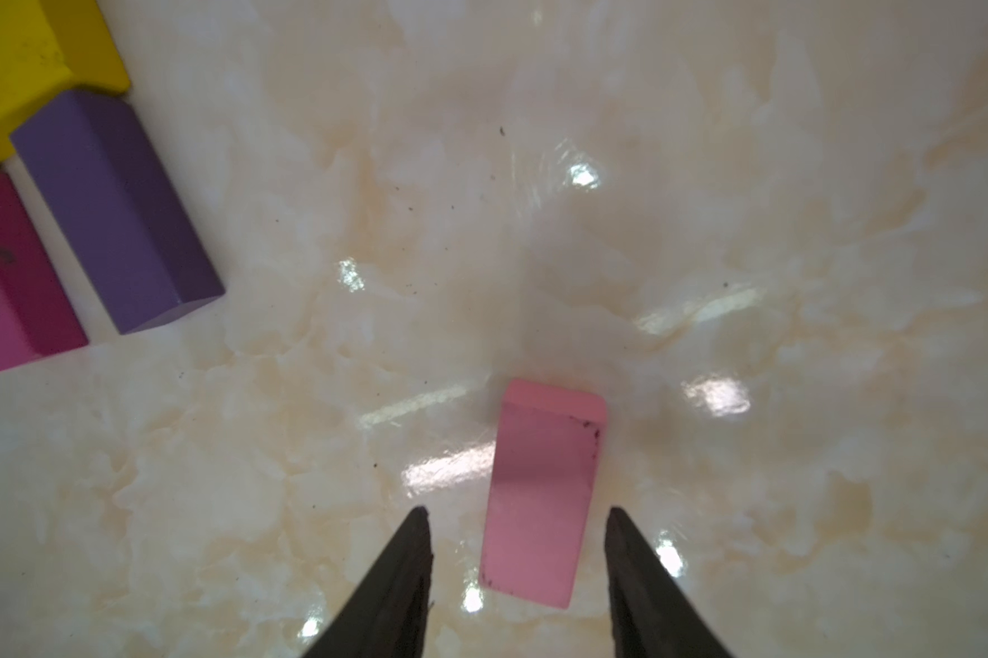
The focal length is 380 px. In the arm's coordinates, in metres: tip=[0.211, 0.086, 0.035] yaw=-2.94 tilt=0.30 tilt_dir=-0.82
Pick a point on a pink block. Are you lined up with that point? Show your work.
Pink block: at (544, 494)
Spot straight below the gripper: (534, 506)
Error right in the image ≈ 0.003 m
Error up in the image ≈ 0.004 m
Image right, in the arm's axes = (cos(yaw), sin(yaw)) = (cos(-2.94), sin(-2.94)) = (-0.980, -0.200)
Image up, in the arm's axes = (-sin(yaw), cos(yaw)) = (0.200, -0.980)
Move = error right × image right + error up × image up = 0.003 × (-0.980, -0.200) + 0.004 × (0.200, -0.980) = (-0.002, -0.005) m
Goal = tip + move = (0.211, 0.086) + (-0.002, -0.005) = (0.209, 0.081) m
Length of the move = √((-0.002)² + (-0.005)²) = 0.005 m
Lined up (within 0.02 m)? 0.005 < 0.02, so yes
